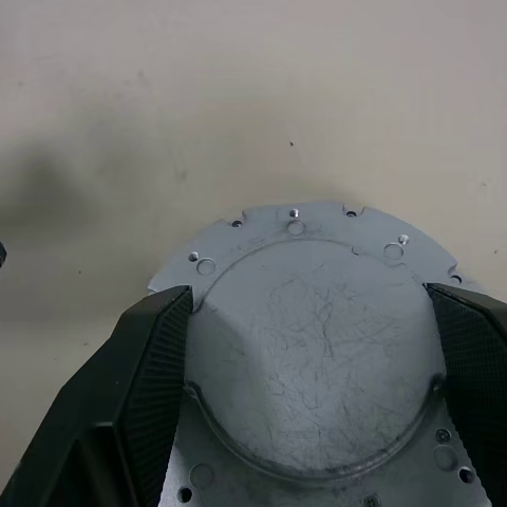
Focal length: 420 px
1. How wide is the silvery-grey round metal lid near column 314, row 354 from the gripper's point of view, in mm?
67 millimetres
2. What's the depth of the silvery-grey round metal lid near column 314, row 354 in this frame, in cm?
8.8 centimetres
